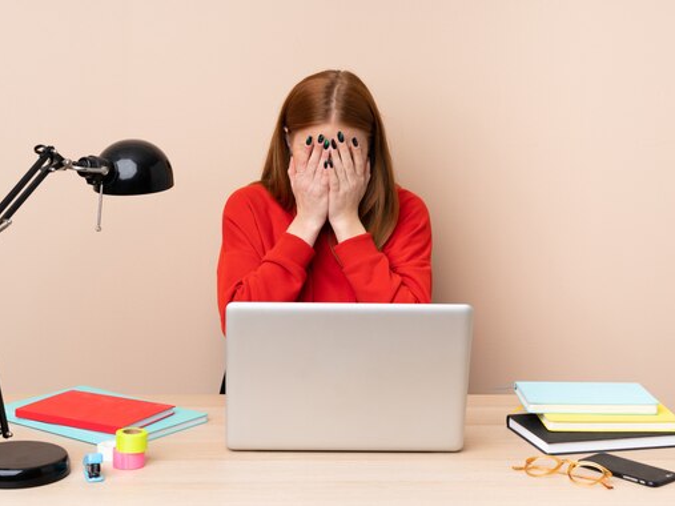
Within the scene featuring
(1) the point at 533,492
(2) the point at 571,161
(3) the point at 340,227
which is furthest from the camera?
(2) the point at 571,161

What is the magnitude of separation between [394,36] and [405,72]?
94 millimetres

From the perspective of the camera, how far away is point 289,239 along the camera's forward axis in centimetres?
199

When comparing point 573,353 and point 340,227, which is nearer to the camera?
point 340,227

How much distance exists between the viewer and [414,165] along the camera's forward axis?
2.39 meters

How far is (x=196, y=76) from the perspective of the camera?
2.28 metres

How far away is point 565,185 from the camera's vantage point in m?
2.38

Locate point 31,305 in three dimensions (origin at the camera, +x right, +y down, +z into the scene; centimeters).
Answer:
(-78, 13, 232)

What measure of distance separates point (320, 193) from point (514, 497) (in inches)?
38.1

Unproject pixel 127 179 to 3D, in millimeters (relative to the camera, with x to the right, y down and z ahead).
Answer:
(-317, -112, 1369)

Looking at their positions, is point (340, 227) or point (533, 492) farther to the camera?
point (340, 227)

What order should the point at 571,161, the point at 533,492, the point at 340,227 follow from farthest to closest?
the point at 571,161
the point at 340,227
the point at 533,492

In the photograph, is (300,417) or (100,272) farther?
(100,272)

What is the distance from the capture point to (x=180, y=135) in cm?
230

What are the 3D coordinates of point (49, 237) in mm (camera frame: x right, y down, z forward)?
(-730, -39, 2300)

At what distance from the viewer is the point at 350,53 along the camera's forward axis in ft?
7.59

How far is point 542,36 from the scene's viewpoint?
2.33m

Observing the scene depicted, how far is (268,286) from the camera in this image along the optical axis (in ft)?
6.30

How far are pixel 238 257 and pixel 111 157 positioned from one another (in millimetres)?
645

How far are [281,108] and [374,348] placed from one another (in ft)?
3.15

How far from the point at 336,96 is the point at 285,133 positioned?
18cm

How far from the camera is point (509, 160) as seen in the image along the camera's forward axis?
2.37 meters

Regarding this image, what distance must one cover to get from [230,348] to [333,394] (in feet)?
0.54
